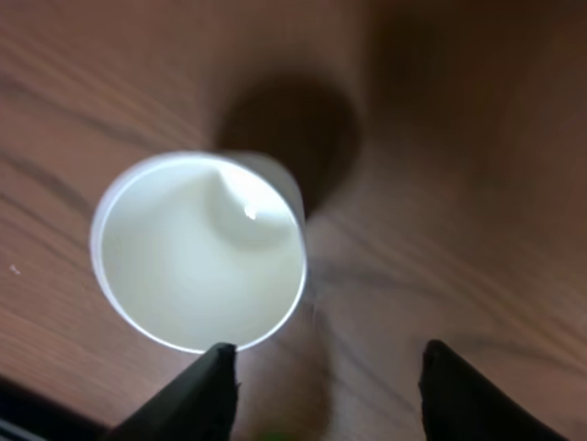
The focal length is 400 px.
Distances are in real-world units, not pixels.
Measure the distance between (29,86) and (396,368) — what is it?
264 mm

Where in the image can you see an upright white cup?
(201, 250)

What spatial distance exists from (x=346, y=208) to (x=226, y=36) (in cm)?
10.8

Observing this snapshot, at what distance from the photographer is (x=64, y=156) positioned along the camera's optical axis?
0.760 ft

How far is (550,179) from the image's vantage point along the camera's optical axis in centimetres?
19.9

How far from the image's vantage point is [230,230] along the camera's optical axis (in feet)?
0.75

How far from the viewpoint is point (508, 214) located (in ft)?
0.68

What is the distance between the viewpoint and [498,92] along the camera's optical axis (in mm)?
192

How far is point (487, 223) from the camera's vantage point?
0.687 ft

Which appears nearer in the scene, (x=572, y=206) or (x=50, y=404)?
(x=572, y=206)

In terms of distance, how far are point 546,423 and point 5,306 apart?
1.153 ft

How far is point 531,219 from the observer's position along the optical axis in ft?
0.68

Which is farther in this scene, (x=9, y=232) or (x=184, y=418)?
(x=9, y=232)

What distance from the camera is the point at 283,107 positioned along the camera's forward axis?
208 mm

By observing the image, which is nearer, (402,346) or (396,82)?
(396,82)

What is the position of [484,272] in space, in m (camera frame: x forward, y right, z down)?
(0.217, 0.108, 0.029)

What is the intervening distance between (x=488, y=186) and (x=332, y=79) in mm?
100

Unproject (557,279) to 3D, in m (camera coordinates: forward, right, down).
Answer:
(0.212, 0.148, 0.033)
